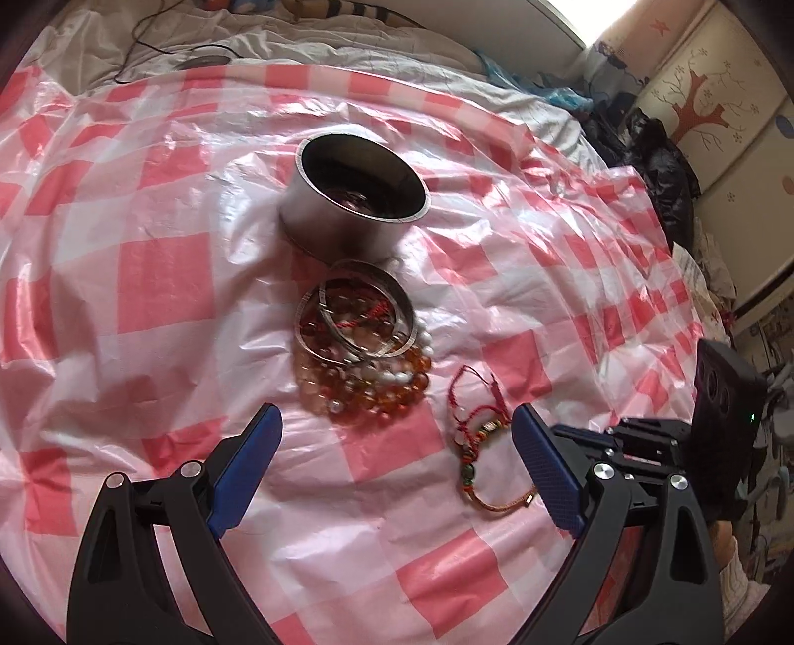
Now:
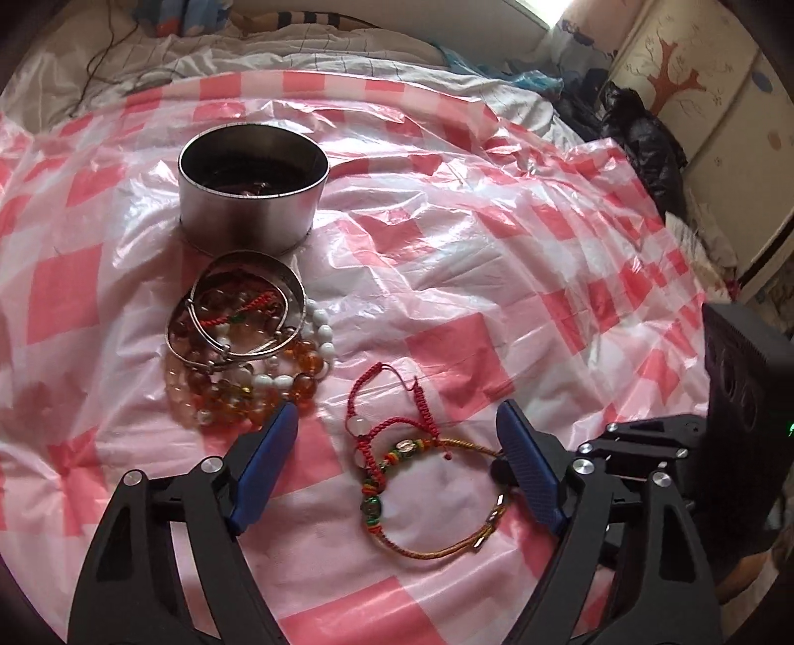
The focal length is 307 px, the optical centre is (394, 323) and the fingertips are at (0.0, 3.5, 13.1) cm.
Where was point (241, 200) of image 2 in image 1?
[359, 215]
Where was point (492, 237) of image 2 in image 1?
[538, 266]
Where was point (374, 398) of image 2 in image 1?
[466, 392]
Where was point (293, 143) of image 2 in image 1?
[388, 160]
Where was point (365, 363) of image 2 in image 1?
[454, 364]
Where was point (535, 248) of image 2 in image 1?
[568, 277]
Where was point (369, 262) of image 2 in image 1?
[451, 280]
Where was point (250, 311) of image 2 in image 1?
[371, 317]
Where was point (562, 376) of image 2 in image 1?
[584, 383]
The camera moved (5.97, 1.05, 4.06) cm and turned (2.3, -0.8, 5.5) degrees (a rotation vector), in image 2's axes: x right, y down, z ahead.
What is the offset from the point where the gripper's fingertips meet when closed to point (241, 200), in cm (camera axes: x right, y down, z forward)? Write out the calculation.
Same point in image 1: (359, 215)
Lens distortion: too large to triangulate
Depth ≈ 13.1 cm
Right of the camera ≈ -7.7 cm
Down from the camera ≈ -6.2 cm
From the fingertips = (right, down, depth) − fingertips = (-7.7, -6.2, 13.1) − (0.0, 3.5, 13.1) = (-7.7, -9.7, 0.0) cm
Would the fingertips close on that exact spot? no
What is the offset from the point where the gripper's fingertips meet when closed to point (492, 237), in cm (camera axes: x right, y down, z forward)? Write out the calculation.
Same point in image 1: (538, 266)
Lens distortion: too large to triangulate
Depth ≈ 22.4 cm
Right of the camera ≈ 7.6 cm
Down from the camera ≈ -6.7 cm
From the fingertips = (right, down, depth) − fingertips = (7.6, -6.7, 22.4) − (0.0, 3.5, 13.1) = (7.6, -10.2, 9.3) cm
Would the fingertips close on that exact spot? no
